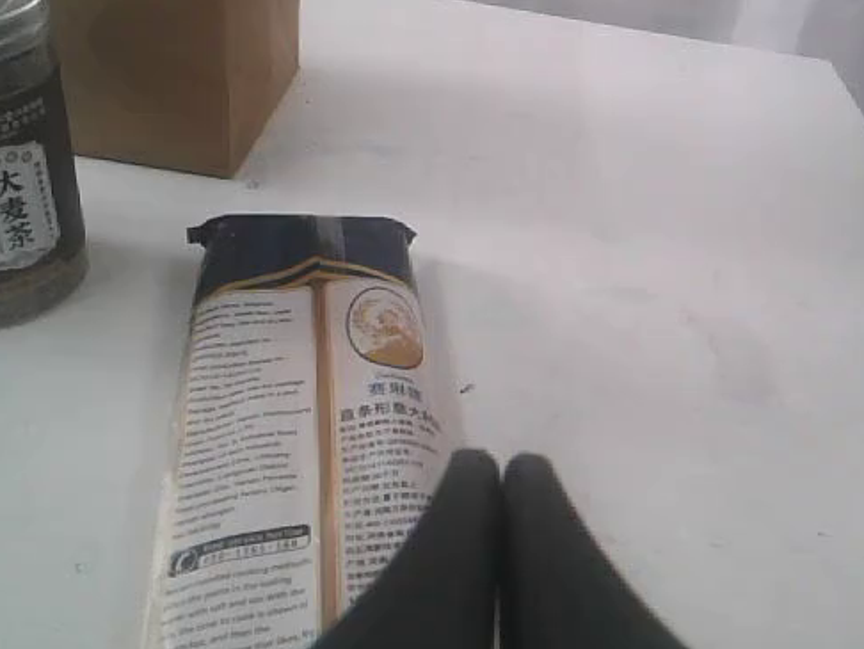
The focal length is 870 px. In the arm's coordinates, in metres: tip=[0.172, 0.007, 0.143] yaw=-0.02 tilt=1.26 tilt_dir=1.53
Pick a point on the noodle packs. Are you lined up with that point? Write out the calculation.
Noodle packs: at (301, 431)
Going straight down, the gripper lands: below the picture
Gap right in the picture ≈ -0.053 m
Gap up in the picture ≈ 0.123 m
Picture right, in the arm's axes = (cos(yaw), sin(yaw)) = (cos(-0.02), sin(-0.02)) = (1.000, -0.020)
Picture up, in the arm's axes = (-sin(yaw), cos(yaw)) = (0.020, 1.000)
Move = gap right * picture right + gap up * picture up = -0.053 * (1.000, -0.020) + 0.123 * (0.020, 1.000) = (-0.051, 0.124) m
Target = tip + move = (0.172, 0.007) + (-0.051, 0.124) = (0.121, 0.131) m
Distance to move = sqrt((-0.051)^2 + 0.124^2) = 0.134 m
Lined up (within 0.02 m)? 0.134 >= 0.02, so no
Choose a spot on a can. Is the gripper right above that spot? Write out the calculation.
Can: at (6, 136)
Going straight down, the gripper lands: below the picture
Gap right in the picture ≈ -0.163 m
Gap up in the picture ≈ 0.193 m
Picture right, in the arm's axes = (cos(yaw), sin(yaw)) = (cos(-0.02), sin(-0.02)) = (1.000, -0.020)
Picture up, in the arm's axes = (-sin(yaw), cos(yaw)) = (0.020, 1.000)
Move = gap right * picture right + gap up * picture up = -0.163 * (1.000, -0.020) + 0.193 * (0.020, 1.000) = (-0.159, 0.196) m
Target = tip + move = (0.172, 0.007) + (-0.159, 0.196) = (0.013, 0.203) m
Distance to move = sqrt((-0.159)^2 + 0.196^2) = 0.252 m
Lined up (within 0.02 m)? 0.252 >= 0.02, so no
